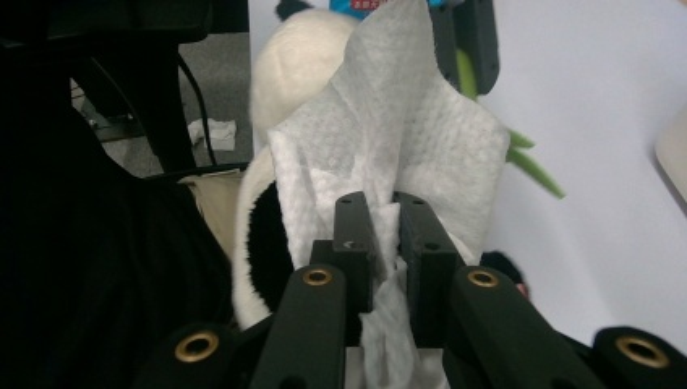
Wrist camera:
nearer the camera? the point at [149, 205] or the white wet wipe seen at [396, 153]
The white wet wipe seen at [396, 153]
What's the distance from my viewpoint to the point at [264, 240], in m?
0.141 metres
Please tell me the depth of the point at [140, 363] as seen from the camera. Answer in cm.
30.3 centimetres
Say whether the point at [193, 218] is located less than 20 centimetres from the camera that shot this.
No
